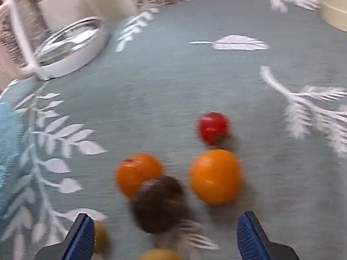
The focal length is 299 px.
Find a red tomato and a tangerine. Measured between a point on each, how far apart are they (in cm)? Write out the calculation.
Red tomato: at (212, 127), depth ≈ 24.7 cm
Tangerine: at (138, 172), depth ≈ 22.7 cm
Offset across the image ≈ 7.0 cm
Depth offset = 24.7 − 22.7 = 2.0 cm
Straight-line distance = √(offset across the image² + depth offset²) = √(7.0² + 2.0²) = 7.3 cm
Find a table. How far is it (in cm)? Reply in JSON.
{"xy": [338, 54], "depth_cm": 29.3}
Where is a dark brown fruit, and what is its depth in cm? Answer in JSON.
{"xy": [158, 204], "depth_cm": 19.8}
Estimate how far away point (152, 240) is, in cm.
21.2
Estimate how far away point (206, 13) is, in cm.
46.2
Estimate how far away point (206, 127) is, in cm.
24.9
